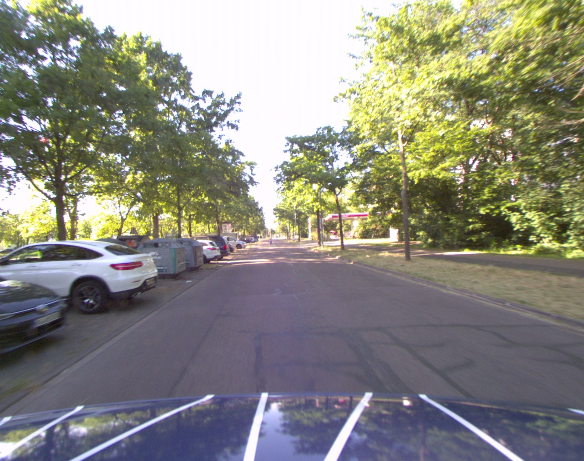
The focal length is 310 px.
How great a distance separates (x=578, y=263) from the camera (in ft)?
36.2

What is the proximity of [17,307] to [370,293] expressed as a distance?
7.14 m

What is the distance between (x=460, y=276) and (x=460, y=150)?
12.0m

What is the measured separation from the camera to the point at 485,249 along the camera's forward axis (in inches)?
713

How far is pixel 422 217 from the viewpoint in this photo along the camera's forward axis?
1170 inches

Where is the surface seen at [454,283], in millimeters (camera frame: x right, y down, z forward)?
(4425, 1462, 8889)

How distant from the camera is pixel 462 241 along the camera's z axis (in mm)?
20022

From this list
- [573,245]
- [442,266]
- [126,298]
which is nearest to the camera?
[126,298]

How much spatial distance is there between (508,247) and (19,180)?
26.0 metres

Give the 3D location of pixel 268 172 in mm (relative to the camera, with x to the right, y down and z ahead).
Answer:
(-2265, -5245, 27825)

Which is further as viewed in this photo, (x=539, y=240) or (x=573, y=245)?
(x=539, y=240)

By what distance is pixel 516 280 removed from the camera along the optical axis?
853cm

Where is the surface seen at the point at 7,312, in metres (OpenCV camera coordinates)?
(-3.85, 1.11, 3.79)

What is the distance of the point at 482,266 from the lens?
11.0 metres

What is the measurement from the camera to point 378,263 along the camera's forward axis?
47.8ft

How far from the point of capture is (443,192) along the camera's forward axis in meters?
20.9

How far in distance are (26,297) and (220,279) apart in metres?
7.92

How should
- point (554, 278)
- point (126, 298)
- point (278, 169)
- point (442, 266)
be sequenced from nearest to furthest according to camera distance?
point (126, 298) < point (554, 278) < point (442, 266) < point (278, 169)

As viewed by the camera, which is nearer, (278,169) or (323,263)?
(323,263)

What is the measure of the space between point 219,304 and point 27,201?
23.3m

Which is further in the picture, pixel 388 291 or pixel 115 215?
pixel 115 215

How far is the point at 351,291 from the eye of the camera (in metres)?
8.24

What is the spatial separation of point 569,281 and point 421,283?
130 inches
